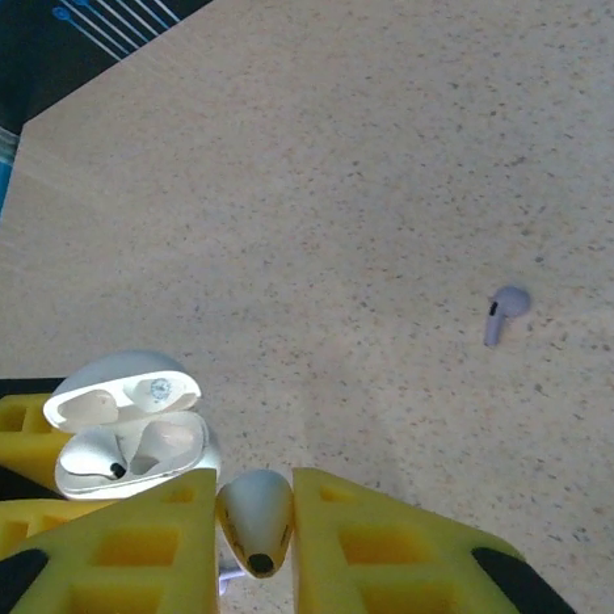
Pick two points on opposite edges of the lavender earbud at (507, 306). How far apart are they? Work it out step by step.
Actual size ≈ 2.8 cm
Endpoints: (486, 329), (524, 289)
Size in pixels = √((524 − 486)² + (329 − 289)²) = 55 px
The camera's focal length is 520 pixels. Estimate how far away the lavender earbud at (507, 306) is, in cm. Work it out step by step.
Depth = focal length × actual size / size in pixels = 520 × 2.8 / 55 = 26.5 cm
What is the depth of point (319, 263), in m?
0.362
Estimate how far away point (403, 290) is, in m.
0.315
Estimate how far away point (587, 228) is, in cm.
25.8
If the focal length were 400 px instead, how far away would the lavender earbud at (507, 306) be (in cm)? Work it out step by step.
Depth = focal length × actual size / size in pixels = 400 × 2.8 / 55 = 20.4 cm
